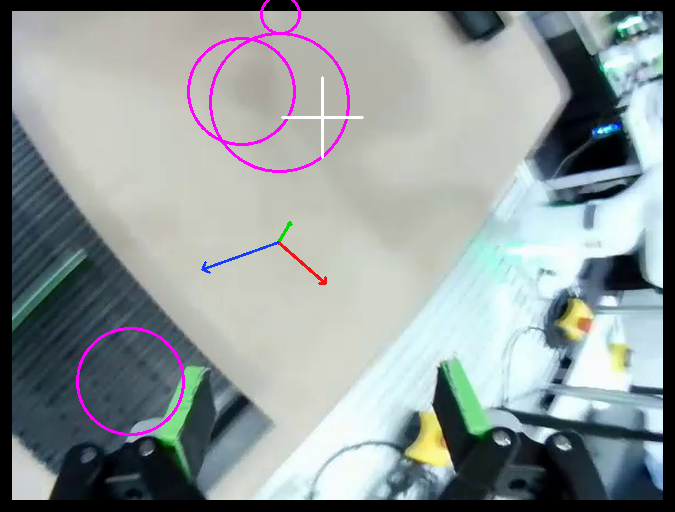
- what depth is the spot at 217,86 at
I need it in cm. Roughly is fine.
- Roughly 36 cm
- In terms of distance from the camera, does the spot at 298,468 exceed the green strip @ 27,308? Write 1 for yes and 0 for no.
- 1
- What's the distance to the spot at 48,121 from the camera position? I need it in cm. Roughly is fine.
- Roughly 28 cm
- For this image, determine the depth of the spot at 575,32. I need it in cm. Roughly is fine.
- Roughly 171 cm
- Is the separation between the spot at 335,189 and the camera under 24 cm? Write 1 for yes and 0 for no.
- 0
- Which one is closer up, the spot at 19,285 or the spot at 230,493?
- The spot at 19,285
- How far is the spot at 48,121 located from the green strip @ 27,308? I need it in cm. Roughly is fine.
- Roughly 17 cm
